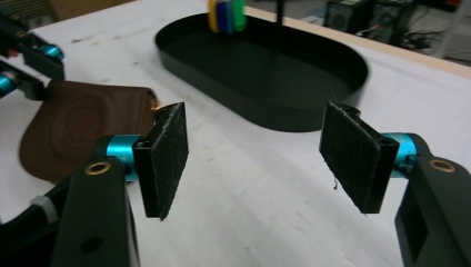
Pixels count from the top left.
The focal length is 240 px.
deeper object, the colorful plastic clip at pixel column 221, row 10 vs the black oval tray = The colorful plastic clip
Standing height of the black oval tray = 2.9 cm
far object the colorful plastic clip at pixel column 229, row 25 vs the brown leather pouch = The colorful plastic clip
